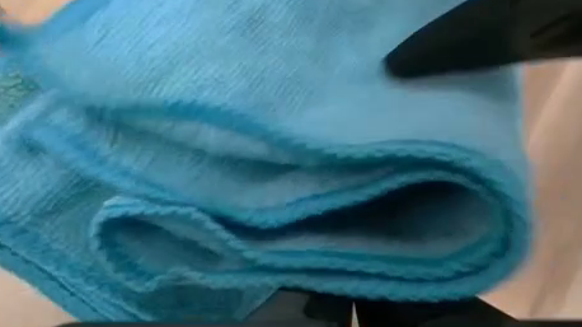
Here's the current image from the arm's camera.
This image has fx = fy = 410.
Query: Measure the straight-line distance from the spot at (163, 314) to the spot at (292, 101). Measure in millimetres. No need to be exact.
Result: 66
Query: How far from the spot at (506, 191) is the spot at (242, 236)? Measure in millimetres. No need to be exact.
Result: 62
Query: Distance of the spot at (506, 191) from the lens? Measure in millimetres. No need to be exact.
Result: 81
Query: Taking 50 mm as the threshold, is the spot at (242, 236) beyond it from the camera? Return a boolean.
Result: True
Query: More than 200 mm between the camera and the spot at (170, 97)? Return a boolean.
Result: False
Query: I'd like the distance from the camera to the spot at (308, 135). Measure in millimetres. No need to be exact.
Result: 112
